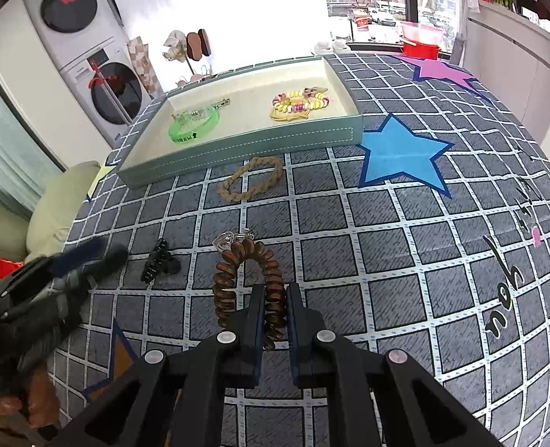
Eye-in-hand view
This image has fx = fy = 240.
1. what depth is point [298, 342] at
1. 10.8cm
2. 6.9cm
2.
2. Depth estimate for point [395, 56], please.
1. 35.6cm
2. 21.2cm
1.
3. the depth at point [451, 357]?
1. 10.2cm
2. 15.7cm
1.
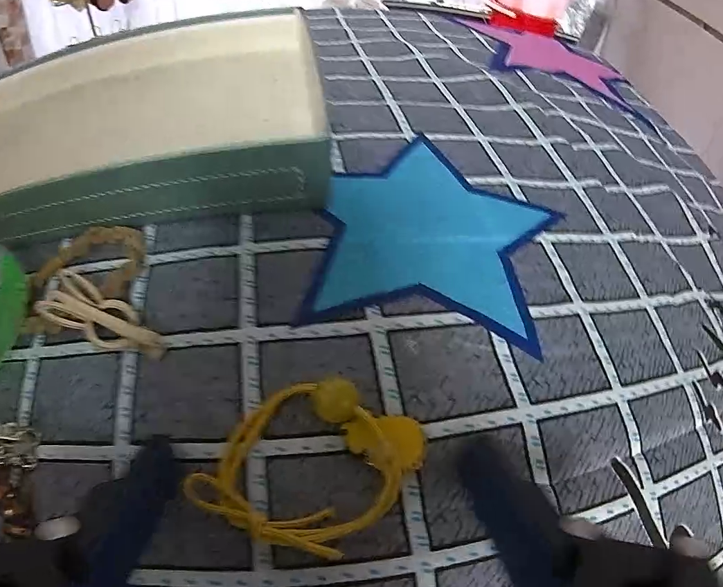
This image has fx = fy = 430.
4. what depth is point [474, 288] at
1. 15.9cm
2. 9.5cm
1.
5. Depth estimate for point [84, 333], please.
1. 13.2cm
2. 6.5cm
1.
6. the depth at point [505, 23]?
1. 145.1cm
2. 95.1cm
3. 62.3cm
1.
